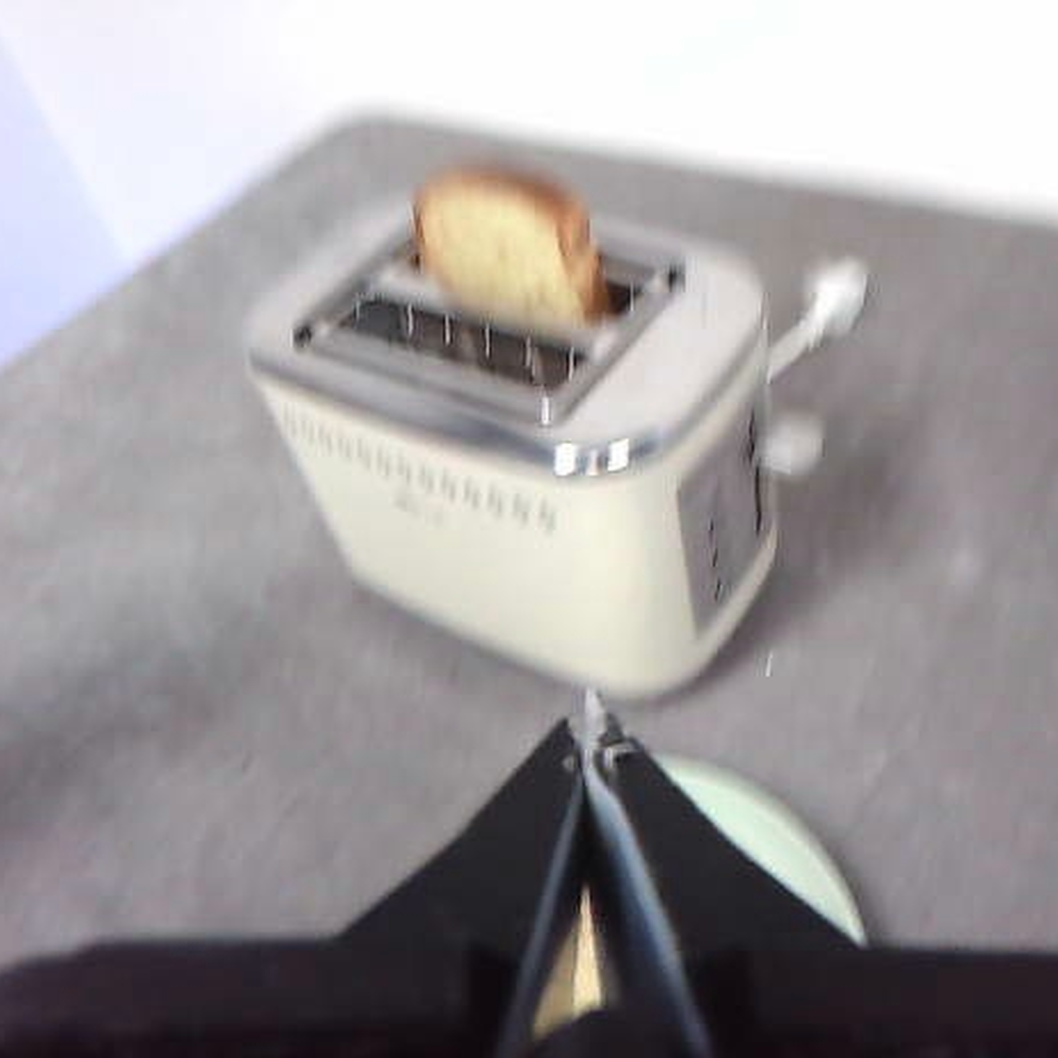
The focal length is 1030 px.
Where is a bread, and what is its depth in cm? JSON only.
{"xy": [503, 238], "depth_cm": 49.3}
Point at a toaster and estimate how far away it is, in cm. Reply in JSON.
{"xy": [554, 492], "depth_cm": 43.2}
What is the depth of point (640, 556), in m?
0.453
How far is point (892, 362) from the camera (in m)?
0.702
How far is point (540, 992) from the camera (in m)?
0.092
